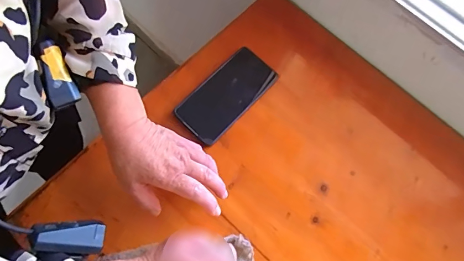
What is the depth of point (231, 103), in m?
0.559
